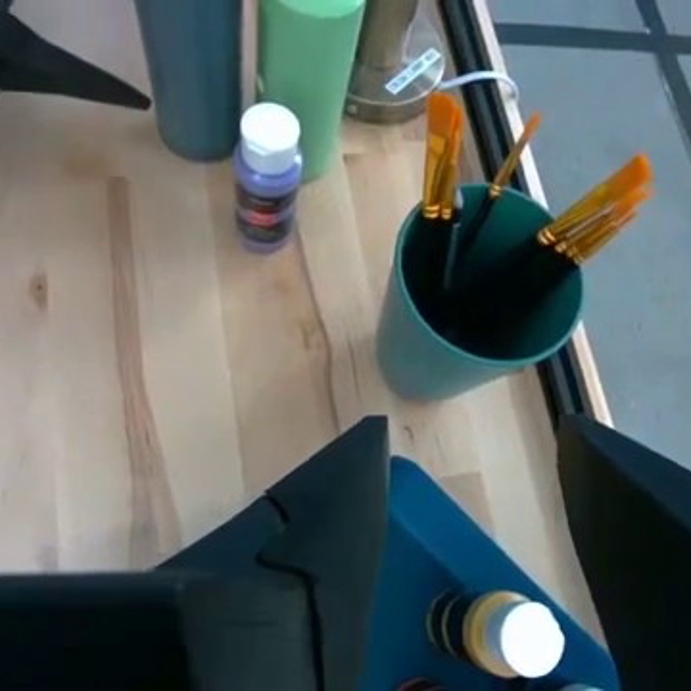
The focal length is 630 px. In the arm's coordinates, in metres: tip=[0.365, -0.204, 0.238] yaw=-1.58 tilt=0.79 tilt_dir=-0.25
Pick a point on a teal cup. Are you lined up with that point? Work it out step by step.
Teal cup: at (434, 371)
Spot straight below the gripper: (339, 555)
Offset right in the image ≈ 0.030 m
Offset up in the image ≈ 0.076 m
Image right, in the arm's axes = (cos(yaw), sin(yaw)) = (cos(-1.58), sin(-1.58)) = (-0.009, -1.000)
Image up, in the arm's axes = (-sin(yaw), cos(yaw)) = (1.000, -0.009)
Move = offset right × image right + offset up × image up = 0.030 × (-0.009, -1.000) + 0.076 × (1.000, -0.009) = (0.076, -0.031) m
Target = tip + move = (0.365, -0.204) + (0.076, -0.031) = (0.441, -0.235) m
Length of the move = √(0.076² + (-0.031)²) = 0.082 m
Lined up (within 0.02 m)? 0.082 ≥ 0.02, so no
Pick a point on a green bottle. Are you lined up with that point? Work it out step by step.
Green bottle: at (309, 27)
Spot straight below the gripper: (339, 555)
Offset right in the image ≈ -0.041 m
Offset up in the image ≈ 0.215 m
Image right, in the arm's axes = (cos(yaw), sin(yaw)) = (cos(-1.58), sin(-1.58)) = (-0.009, -1.000)
Image up, in the arm's axes = (-sin(yaw), cos(yaw)) = (1.000, -0.009)
Move = offset right × image right + offset up × image up = -0.041 × (-0.009, -1.000) + 0.215 × (1.000, -0.009) = (0.215, 0.039) m
Target = tip + move = (0.365, -0.204) + (0.215, 0.039) = (0.580, -0.165) m
Length of the move = √(0.215² + 0.039²) = 0.219 m
Lined up (within 0.02 m)? 0.219 ≥ 0.02, so no
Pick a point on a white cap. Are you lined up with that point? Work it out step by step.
White cap: at (267, 121)
Spot straight below the gripper: (339, 555)
Offset right in the image ≈ -0.057 m
Offset up in the image ≈ 0.181 m
Image right, in the arm's axes = (cos(yaw), sin(yaw)) = (cos(-1.58), sin(-1.58)) = (-0.009, -1.000)
Image up, in the arm's axes = (-sin(yaw), cos(yaw)) = (1.000, -0.009)
Move = offset right × image right + offset up × image up = -0.057 × (-0.009, -1.000) + 0.181 × (1.000, -0.009) = (0.182, 0.055) m
Target = tip + move = (0.365, -0.204) + (0.182, 0.055) = (0.547, -0.149) m
Length of the move = √(0.182² + 0.055²) = 0.190 m
Lined up (within 0.02 m)? 0.190 ≥ 0.02, so no
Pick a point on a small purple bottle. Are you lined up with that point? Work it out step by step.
Small purple bottle: at (267, 160)
Spot straight below the gripper: (339, 555)
Offset right in the image ≈ -0.055 m
Offset up in the image ≈ 0.168 m
Image right, in the arm's axes = (cos(yaw), sin(yaw)) = (cos(-1.58), sin(-1.58)) = (-0.009, -1.000)
Image up, in the arm's axes = (-sin(yaw), cos(yaw)) = (1.000, -0.009)
Move = offset right × image right + offset up × image up = -0.055 × (-0.009, -1.000) + 0.168 × (1.000, -0.009) = (0.168, 0.053) m
Target = tip + move = (0.365, -0.204) + (0.168, 0.053) = (0.533, -0.151) m
Length of the move = √(0.168² + 0.053²) = 0.176 m
Lined up (within 0.02 m)? 0.176 ≥ 0.02, so no
